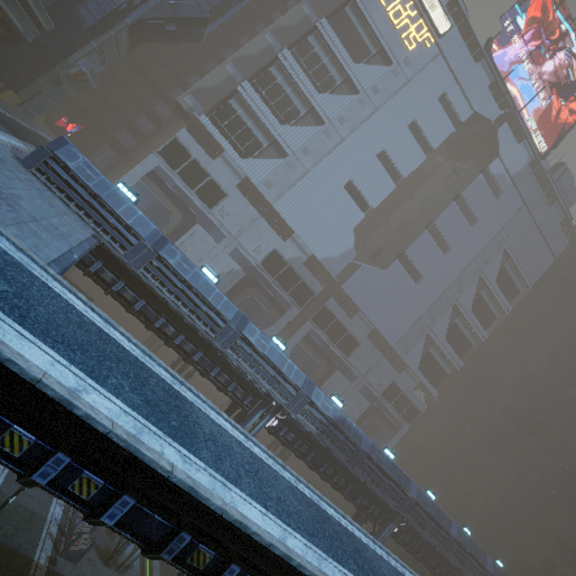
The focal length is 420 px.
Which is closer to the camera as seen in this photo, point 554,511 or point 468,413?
point 554,511

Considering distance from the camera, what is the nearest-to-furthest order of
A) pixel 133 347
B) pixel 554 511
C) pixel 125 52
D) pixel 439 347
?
pixel 133 347, pixel 125 52, pixel 554 511, pixel 439 347

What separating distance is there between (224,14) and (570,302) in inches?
2607

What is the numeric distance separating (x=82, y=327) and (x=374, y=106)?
48743 millimetres

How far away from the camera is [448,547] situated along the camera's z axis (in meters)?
31.3

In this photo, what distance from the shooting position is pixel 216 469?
8922 mm

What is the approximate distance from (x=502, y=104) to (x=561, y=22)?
15.4 m

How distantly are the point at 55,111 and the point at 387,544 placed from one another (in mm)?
61927

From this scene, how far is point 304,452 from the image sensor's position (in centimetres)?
2648

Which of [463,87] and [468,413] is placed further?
[468,413]

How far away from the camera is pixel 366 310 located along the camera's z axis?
5471 centimetres

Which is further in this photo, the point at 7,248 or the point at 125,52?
the point at 125,52

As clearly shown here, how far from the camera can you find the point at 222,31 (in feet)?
188

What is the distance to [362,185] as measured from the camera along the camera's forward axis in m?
51.1

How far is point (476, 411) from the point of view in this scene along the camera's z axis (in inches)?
2507

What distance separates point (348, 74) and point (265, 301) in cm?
2884

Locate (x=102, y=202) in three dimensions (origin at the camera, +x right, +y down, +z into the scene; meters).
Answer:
(-8.33, -3.98, 20.07)

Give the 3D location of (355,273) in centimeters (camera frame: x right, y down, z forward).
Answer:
(889, -204, 5309)

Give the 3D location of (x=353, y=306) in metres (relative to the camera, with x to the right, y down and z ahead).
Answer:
(9.18, 2.44, 56.11)

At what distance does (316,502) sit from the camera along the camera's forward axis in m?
13.0

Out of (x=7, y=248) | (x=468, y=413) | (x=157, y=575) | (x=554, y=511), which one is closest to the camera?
(x=7, y=248)

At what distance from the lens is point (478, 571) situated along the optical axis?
109 ft

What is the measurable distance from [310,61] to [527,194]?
38.0 metres
